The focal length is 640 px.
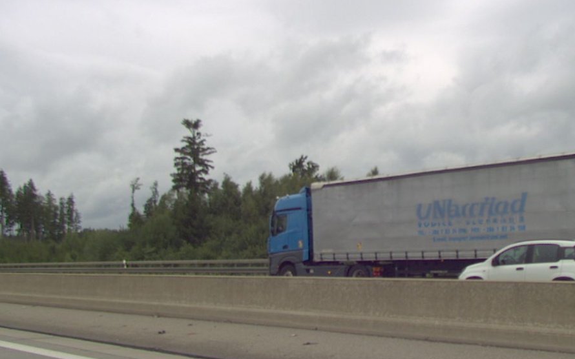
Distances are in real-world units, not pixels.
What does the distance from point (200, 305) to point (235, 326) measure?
1.41m

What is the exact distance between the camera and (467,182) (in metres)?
19.7

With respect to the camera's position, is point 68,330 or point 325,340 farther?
point 68,330

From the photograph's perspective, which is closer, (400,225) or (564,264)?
(564,264)

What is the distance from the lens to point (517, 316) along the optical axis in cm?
833

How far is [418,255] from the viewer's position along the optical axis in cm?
2089

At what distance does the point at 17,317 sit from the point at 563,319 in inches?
557

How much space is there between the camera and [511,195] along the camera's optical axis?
1856cm

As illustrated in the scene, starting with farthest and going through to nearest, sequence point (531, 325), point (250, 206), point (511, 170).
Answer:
point (250, 206) > point (511, 170) > point (531, 325)

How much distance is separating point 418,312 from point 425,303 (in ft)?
0.55

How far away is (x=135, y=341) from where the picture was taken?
11.7 metres

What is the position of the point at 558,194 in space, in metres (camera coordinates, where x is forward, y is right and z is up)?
(17.54, 7.63, -0.37)

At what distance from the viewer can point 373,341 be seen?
958cm

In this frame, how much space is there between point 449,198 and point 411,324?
36.9ft

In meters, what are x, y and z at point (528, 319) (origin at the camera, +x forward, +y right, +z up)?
(8.23, 3.22, -1.81)

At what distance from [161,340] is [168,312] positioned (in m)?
2.81

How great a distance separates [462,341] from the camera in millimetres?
8819

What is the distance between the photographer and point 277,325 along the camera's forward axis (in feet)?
38.3

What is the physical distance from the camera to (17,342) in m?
12.3

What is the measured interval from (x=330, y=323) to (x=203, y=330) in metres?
2.77

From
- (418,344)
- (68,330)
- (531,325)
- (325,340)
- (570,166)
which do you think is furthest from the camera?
(570,166)

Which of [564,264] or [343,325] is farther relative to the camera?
[564,264]

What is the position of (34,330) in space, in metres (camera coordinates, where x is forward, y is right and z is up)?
(14.26, -5.42, -3.19)
